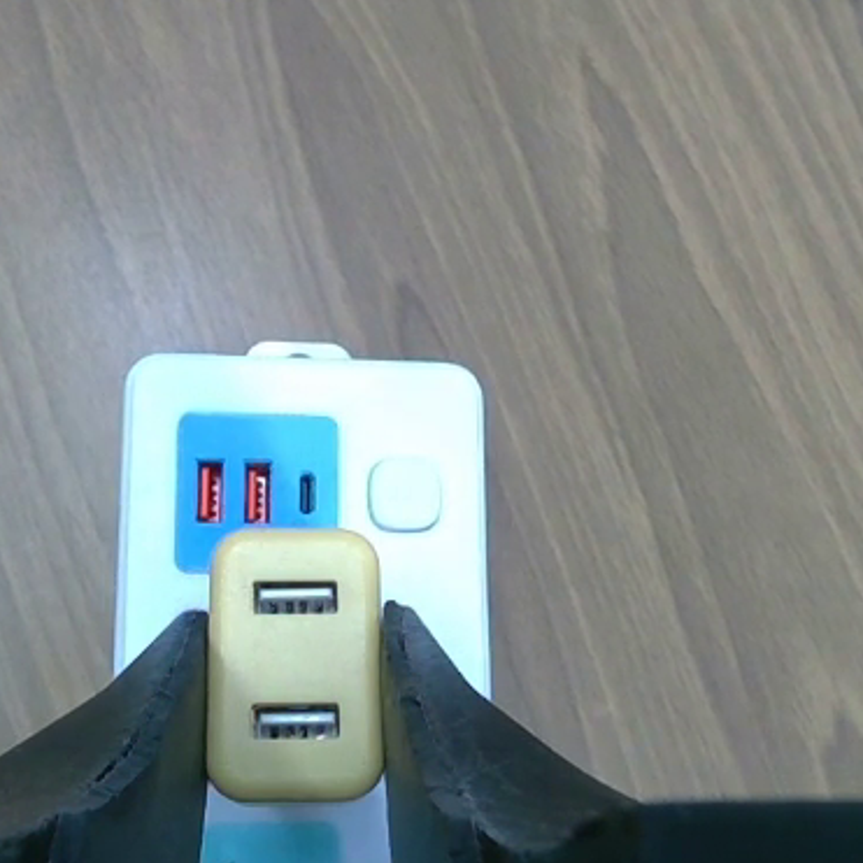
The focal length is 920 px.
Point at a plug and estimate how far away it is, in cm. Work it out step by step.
Position in the image: (294, 596)
Edge pixels: (295, 531), (295, 799)
Apparent span = 799 − 531 = 268 px
Real span ≈ 3.9 cm
Distance from the camera = focal length × real span ÷ apparent span = 920 × 3.9 ÷ 268 = 13.4 cm
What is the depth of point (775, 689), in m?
0.233
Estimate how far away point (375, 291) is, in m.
0.237
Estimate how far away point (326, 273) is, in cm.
23.6
